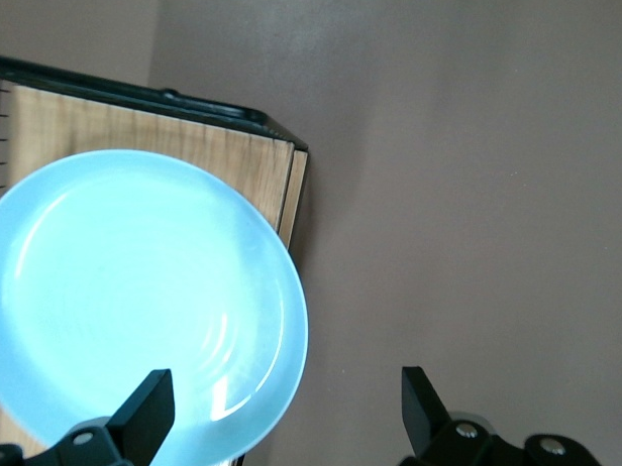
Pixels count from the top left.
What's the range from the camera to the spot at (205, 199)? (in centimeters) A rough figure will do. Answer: ~20 cm
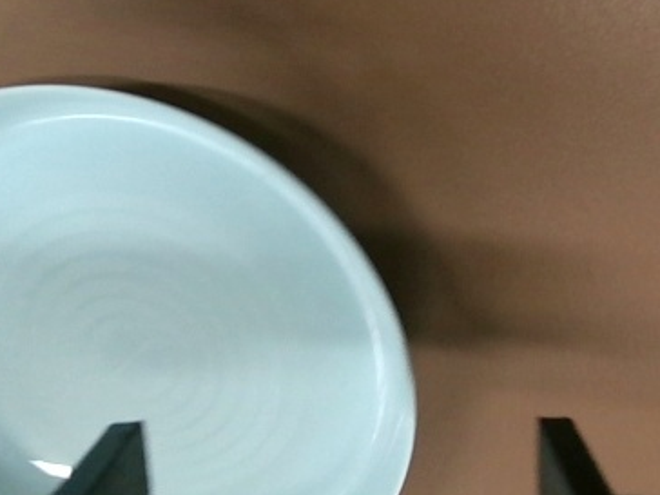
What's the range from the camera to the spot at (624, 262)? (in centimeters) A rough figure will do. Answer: ~19 cm
